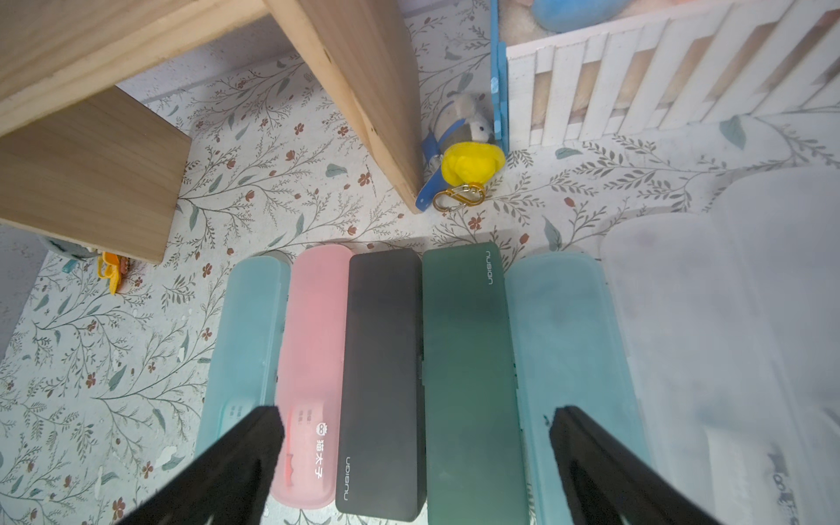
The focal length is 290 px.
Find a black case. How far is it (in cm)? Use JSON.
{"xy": [380, 484], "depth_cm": 22.1}
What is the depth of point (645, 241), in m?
0.237
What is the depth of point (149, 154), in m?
0.415
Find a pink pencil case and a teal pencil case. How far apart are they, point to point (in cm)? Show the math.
Pink pencil case: pixel (310, 369), depth ≈ 28.7 cm
Teal pencil case: pixel (246, 354), depth ≈ 30.5 cm
Gap across the image ≈ 7.4 cm
Depth gap = 30.5 − 28.7 = 1.8 cm
Total distance = √(gap across the image² + depth gap²) = √(7.4² + 1.8²) = 7.6 cm
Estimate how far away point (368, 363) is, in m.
0.254
